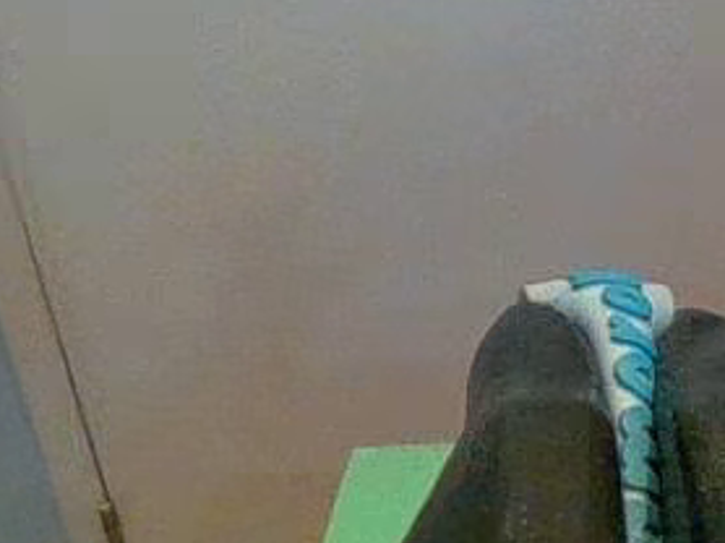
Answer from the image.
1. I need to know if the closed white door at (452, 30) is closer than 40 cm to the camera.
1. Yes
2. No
2.
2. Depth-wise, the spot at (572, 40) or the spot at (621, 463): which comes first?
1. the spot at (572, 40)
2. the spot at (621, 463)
2.
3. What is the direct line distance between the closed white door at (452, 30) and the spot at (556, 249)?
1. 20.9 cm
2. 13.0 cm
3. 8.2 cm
1.
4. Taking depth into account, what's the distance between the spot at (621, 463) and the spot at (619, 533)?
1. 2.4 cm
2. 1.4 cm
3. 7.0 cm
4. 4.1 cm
2.
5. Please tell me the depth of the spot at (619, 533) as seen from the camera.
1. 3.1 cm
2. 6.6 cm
2.
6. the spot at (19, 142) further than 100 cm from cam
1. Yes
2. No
2.
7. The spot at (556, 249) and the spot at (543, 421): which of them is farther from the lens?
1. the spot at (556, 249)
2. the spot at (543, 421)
1.
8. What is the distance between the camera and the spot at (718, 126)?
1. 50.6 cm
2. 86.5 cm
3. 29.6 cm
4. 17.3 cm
2.
